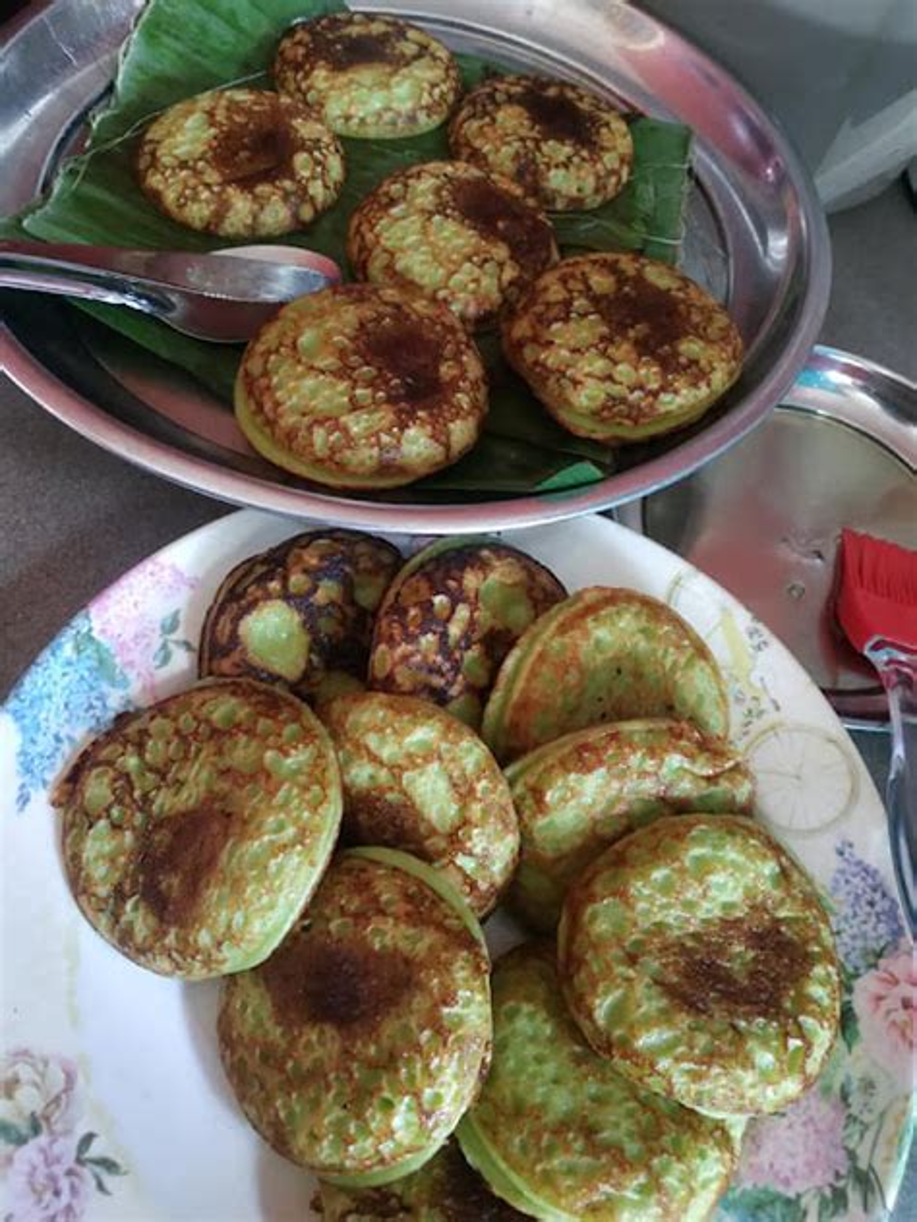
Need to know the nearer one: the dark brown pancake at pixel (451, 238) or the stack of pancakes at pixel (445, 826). the stack of pancakes
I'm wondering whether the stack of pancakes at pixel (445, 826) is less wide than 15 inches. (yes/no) yes
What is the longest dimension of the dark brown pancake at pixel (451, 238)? roughly 2.9 inches
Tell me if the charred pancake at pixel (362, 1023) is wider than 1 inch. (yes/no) yes
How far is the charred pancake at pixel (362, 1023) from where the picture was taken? roughly 16.9 inches
